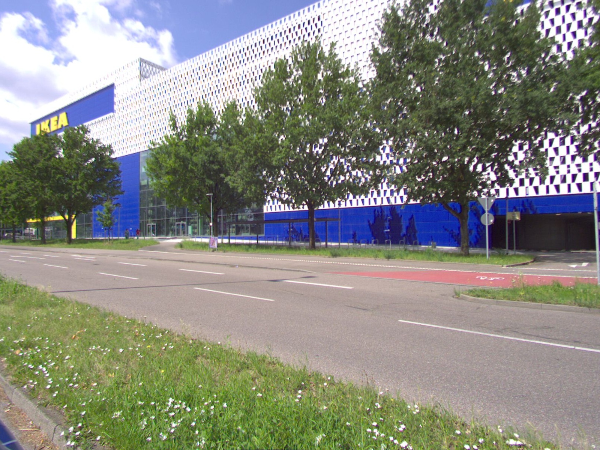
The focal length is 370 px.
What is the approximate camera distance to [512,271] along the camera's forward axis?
15983 millimetres

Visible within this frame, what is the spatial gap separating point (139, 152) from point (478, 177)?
196 feet

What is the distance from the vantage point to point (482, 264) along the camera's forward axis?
1804cm

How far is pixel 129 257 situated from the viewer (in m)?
27.5

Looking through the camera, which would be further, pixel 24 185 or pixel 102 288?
pixel 24 185

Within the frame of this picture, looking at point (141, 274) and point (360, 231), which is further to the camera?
point (360, 231)

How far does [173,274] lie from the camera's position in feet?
49.1

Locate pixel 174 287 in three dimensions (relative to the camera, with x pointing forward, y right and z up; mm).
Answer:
(10570, -3623, -1763)

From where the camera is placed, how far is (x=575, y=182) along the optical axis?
103ft

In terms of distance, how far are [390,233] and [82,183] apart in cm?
3641

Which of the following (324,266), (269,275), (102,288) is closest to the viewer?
(102,288)

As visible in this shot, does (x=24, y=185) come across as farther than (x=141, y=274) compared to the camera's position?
Yes

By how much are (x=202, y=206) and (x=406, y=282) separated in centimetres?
2629

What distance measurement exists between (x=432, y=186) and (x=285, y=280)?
468 inches

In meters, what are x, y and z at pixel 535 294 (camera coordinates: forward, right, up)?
(8.85, 5.31, -1.54)

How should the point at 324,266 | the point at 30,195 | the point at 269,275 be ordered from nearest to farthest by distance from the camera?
the point at 269,275 → the point at 324,266 → the point at 30,195

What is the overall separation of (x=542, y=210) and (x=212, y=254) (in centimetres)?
2764

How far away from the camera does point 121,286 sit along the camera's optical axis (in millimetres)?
10498

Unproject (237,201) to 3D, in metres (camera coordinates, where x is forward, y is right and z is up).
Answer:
(38.33, -6.45, 2.31)

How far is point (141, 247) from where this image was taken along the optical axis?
36.8 metres

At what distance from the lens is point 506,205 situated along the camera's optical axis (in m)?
34.3

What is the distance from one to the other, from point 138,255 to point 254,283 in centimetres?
1981

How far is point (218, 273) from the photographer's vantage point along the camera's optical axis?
15701 millimetres
